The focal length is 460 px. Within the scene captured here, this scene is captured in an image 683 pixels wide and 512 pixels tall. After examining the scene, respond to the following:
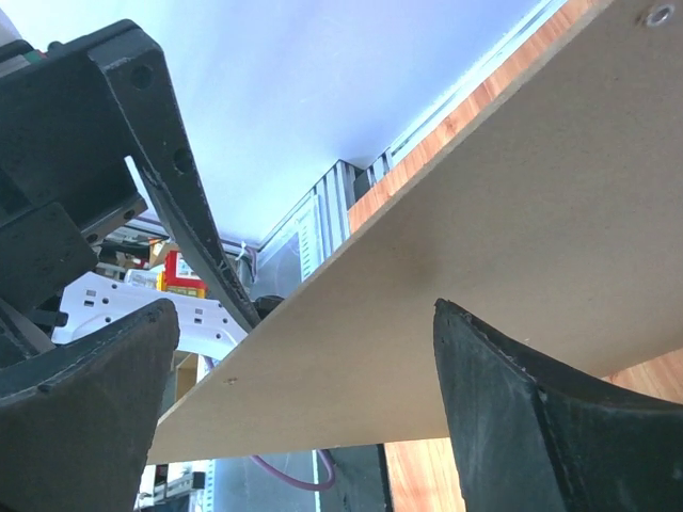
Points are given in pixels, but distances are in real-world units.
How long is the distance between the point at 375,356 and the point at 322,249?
531 millimetres

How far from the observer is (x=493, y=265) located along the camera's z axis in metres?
0.14

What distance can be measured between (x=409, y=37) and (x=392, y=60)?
3.6 centimetres

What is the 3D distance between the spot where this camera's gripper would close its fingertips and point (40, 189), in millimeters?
103

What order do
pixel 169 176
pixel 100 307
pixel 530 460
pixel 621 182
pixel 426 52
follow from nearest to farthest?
pixel 530 460, pixel 621 182, pixel 169 176, pixel 100 307, pixel 426 52

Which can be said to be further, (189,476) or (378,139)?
(189,476)

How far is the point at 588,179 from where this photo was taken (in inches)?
4.48

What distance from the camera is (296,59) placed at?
57.8cm

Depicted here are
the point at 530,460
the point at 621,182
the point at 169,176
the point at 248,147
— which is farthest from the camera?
the point at 248,147

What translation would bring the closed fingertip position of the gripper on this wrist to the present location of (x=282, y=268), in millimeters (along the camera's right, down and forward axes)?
(-94, 5, 669)

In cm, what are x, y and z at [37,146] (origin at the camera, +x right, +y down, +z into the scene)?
(-10.1, -3.6, 14.6)

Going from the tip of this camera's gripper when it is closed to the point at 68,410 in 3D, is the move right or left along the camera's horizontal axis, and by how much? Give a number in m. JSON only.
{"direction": "left", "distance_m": 0.037}

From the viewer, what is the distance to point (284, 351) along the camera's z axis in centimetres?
16.3

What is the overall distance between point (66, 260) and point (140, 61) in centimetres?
9.5

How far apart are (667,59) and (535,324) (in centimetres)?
13.4

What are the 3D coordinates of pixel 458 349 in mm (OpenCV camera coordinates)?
(30, 24, 120)

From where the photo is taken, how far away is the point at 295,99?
63.3 centimetres

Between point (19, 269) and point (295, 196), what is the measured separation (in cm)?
65.7

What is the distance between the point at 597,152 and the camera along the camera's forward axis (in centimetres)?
10.5

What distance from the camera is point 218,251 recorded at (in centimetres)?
18.1

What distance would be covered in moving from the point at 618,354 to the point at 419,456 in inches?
9.68

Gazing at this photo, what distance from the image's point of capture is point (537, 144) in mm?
99

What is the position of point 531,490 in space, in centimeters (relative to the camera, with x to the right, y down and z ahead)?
(3.3, 4.0, 8.0)

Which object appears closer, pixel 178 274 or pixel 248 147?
pixel 248 147

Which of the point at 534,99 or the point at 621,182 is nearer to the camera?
the point at 534,99

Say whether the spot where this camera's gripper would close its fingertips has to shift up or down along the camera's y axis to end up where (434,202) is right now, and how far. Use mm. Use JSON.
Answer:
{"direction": "up", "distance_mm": 30}

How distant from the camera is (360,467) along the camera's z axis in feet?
1.74
